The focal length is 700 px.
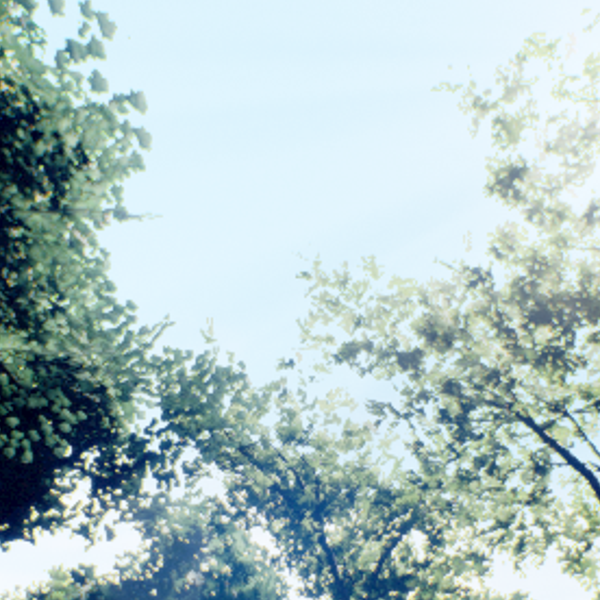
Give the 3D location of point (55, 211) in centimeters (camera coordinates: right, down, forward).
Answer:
(-590, -193, 1747)

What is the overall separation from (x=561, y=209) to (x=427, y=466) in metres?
12.4

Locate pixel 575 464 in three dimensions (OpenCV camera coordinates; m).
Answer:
(9.41, 5.72, 23.28)

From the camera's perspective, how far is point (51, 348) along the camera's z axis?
17222 mm

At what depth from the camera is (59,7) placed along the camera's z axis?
24.4 metres

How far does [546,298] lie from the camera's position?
24.2m

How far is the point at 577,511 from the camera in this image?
2480cm

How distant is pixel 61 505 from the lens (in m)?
23.4

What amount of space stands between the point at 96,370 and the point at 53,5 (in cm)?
1155

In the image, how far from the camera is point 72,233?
20982mm

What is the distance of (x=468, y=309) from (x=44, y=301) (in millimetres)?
14798

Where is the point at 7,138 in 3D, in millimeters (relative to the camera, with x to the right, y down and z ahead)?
(-6510, -3387, 16454)

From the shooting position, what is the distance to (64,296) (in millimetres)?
17009

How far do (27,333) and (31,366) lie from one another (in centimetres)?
362

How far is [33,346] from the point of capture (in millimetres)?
18275

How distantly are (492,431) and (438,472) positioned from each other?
10.3 feet

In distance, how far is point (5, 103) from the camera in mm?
17324

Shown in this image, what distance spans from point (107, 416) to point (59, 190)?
1023 centimetres
